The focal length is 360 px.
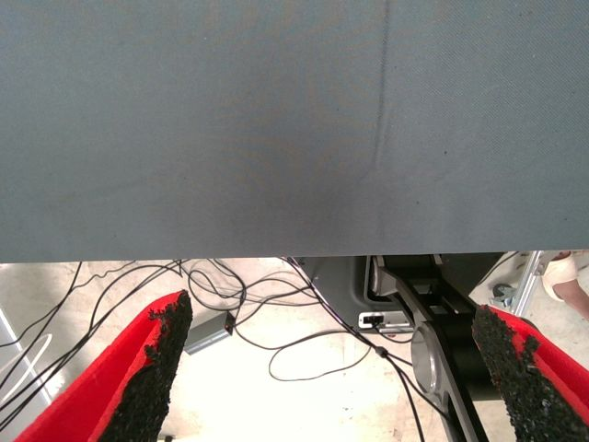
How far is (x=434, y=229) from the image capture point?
0.258m

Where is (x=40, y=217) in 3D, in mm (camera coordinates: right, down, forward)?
(-178, -5, 243)

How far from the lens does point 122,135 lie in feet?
0.717

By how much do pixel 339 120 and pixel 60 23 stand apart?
16.1 cm

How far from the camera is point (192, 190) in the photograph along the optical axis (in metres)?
0.237

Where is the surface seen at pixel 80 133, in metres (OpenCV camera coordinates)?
(-0.135, -0.056, 0.217)

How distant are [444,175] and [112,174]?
217 mm

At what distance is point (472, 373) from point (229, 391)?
1368 mm

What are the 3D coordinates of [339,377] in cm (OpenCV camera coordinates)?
(17.2, 68.4, 160.1)

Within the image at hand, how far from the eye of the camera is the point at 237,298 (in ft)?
4.529

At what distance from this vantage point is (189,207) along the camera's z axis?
24.3 centimetres

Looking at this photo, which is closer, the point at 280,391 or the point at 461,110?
the point at 461,110

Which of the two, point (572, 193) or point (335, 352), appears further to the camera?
point (335, 352)

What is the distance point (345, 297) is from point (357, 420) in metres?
1.089

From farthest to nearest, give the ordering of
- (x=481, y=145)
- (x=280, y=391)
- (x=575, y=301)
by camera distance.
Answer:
1. (x=280, y=391)
2. (x=575, y=301)
3. (x=481, y=145)

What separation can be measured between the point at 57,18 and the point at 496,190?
0.930ft

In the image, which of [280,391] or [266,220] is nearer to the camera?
[266,220]

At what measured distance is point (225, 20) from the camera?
19.1 cm

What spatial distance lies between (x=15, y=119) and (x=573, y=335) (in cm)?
190.6

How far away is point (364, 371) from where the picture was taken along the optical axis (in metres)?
1.582

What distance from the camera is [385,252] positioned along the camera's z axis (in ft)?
0.870

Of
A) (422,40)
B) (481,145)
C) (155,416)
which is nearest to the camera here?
(155,416)

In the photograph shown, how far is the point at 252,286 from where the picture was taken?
4.446 ft
